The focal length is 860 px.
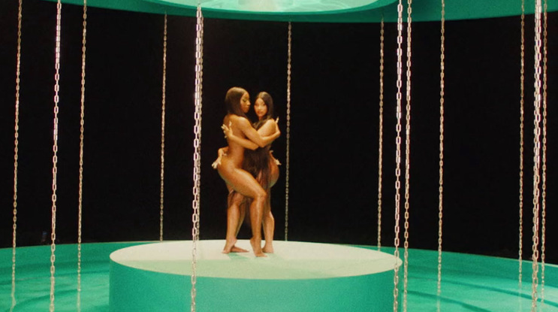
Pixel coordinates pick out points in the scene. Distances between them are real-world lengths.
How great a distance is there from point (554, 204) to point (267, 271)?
7002 millimetres

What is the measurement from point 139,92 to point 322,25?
3542 millimetres

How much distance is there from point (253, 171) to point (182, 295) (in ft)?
6.88

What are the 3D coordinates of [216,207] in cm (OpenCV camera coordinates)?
(-109, 89, 1503)

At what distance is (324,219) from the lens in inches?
601

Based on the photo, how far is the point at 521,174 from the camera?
45.7 ft

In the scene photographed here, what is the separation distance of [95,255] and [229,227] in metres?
4.26

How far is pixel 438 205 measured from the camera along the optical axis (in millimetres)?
14800

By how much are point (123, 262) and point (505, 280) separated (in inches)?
223

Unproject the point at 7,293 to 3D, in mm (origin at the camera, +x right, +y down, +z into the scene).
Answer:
(-3063, 1546, 9685)

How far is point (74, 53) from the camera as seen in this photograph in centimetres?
1403

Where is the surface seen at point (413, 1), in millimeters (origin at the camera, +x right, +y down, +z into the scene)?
(1881, -2157, 11970)

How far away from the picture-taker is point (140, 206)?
14.7m

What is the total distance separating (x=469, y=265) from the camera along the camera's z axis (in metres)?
12.2

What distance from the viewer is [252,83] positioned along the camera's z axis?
15.0 m

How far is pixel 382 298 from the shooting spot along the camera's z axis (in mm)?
7939

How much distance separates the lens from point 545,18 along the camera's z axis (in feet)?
36.5

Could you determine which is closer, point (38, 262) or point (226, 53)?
point (38, 262)

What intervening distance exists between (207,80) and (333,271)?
7.37 metres
